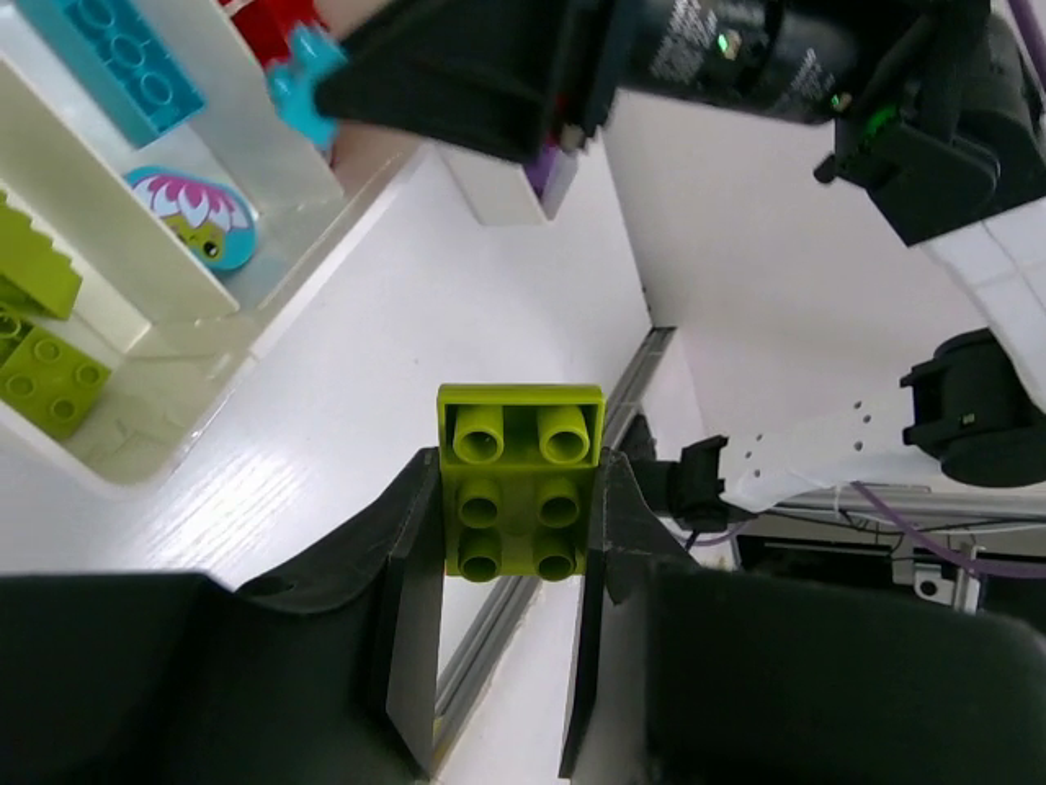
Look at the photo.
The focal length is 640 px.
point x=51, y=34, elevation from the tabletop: 1.7 centimetres
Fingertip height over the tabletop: 21.5 centimetres
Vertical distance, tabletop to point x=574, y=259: 0.0 centimetres
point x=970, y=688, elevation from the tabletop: 30.3 centimetres
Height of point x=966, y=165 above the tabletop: 31.8 centimetres
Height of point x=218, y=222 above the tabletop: 3.8 centimetres
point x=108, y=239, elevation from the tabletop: 3.3 centimetres
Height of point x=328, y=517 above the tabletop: 0.0 centimetres
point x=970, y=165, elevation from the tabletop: 32.0 centimetres
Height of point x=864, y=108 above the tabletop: 28.6 centimetres
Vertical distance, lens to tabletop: 30.1 centimetres
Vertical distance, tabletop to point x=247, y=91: 5.4 centimetres
